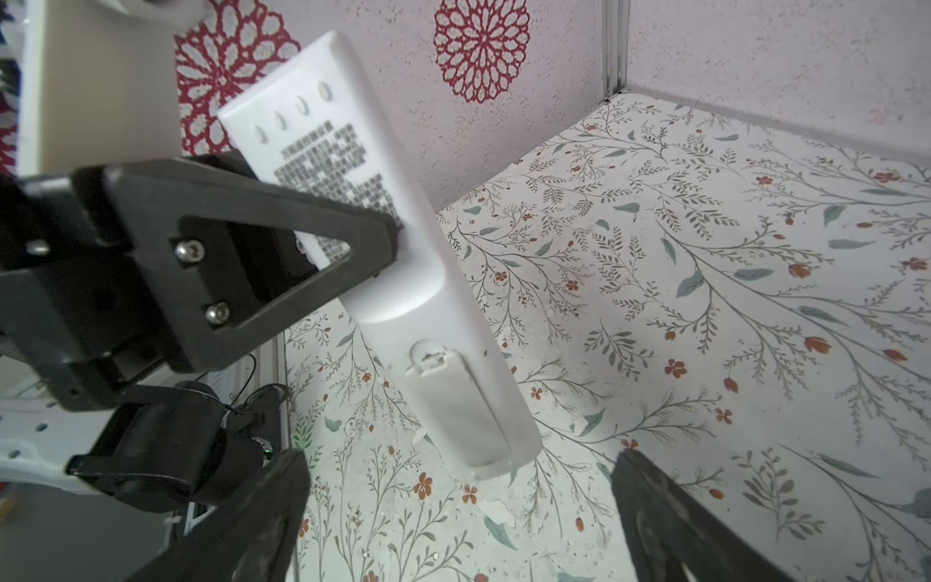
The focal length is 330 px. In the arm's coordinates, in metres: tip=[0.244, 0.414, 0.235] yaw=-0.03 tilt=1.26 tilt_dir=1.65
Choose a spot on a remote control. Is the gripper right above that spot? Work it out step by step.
Remote control: at (442, 322)
Spot straight below the gripper: (558, 560)
Gap right in the picture ≈ -0.004 m
Gap up in the picture ≈ 0.048 m
Picture right, in the arm's axes = (cos(yaw), sin(yaw)) = (cos(-0.03), sin(-0.03)) = (1.000, -0.030)
Picture up, in the arm's axes = (-sin(yaw), cos(yaw)) = (0.030, 1.000)
Move = gap right * picture right + gap up * picture up = -0.004 * (1.000, -0.030) + 0.048 * (0.030, 1.000) = (-0.003, 0.048) m
New position = tip + move = (0.244, 0.414) + (-0.003, 0.048) = (0.241, 0.462) m
Distance to move = sqrt((-0.003)^2 + 0.048^2) = 0.048 m
Lined up (within 0.02 m)? 0.048 >= 0.02, so no
